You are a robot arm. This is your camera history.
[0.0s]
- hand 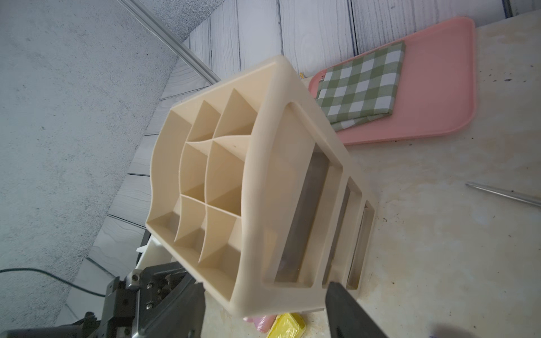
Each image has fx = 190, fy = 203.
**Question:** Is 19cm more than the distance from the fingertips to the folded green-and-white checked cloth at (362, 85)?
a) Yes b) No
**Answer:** b)

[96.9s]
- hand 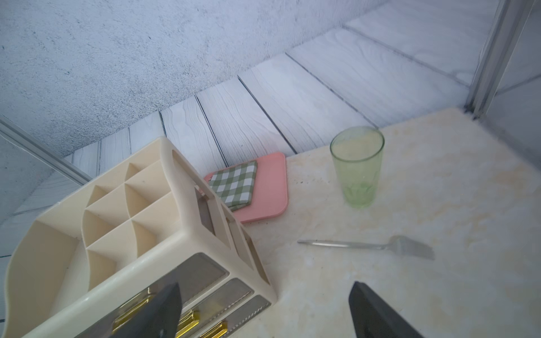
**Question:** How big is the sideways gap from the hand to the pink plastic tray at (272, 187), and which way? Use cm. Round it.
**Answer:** 1cm right

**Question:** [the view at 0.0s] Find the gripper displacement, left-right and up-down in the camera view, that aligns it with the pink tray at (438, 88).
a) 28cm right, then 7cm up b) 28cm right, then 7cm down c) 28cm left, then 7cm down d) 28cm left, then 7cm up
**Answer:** a)

